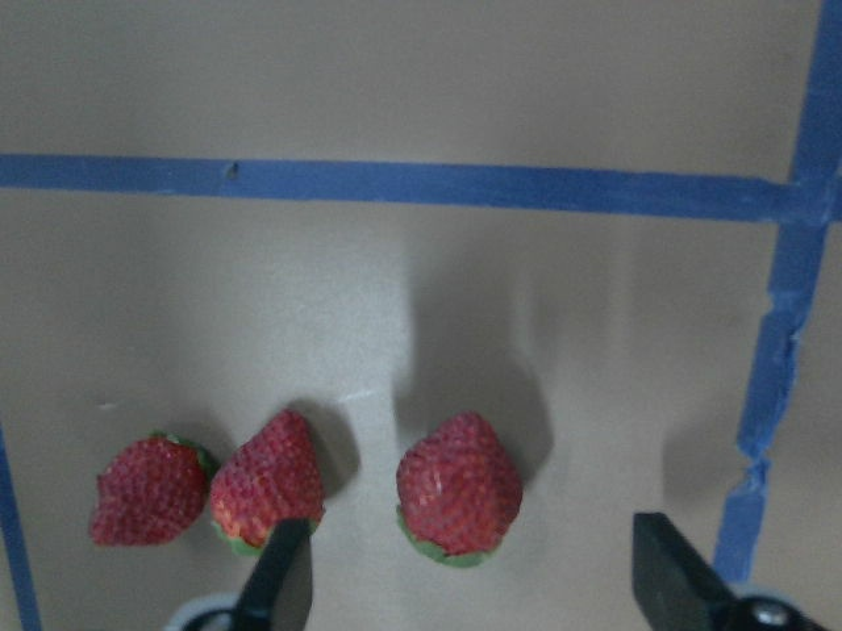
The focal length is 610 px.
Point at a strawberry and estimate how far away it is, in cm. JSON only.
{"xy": [267, 485], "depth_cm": 16.0}
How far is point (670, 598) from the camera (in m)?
0.127
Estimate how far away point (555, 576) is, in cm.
17.4
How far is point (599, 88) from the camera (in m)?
0.137
